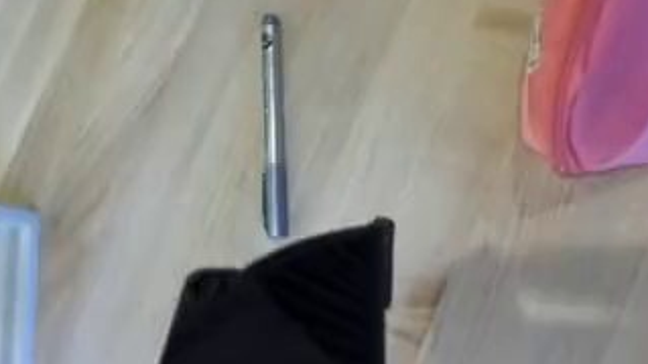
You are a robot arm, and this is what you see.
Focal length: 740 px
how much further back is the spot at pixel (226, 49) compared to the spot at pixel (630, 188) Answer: approx. 11.0 centimeters
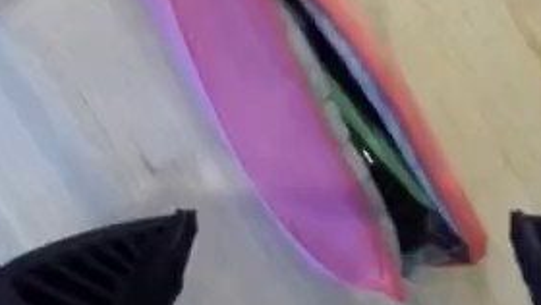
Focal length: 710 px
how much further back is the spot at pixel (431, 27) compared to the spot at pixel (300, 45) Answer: approx. 9.2 centimeters
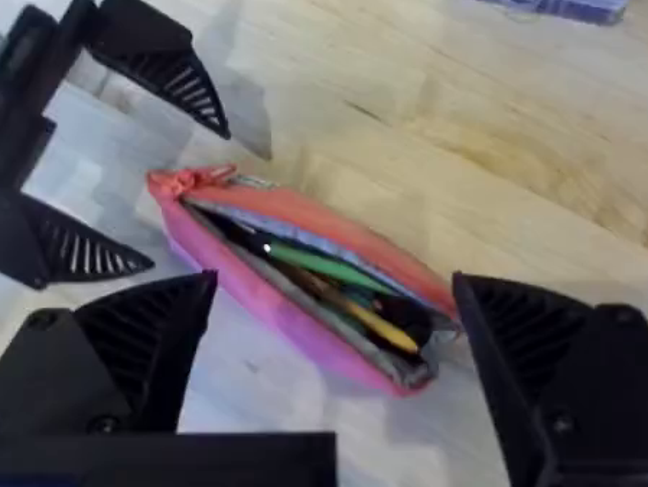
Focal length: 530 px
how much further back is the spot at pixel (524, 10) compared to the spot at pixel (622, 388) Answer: approx. 26.6 centimeters
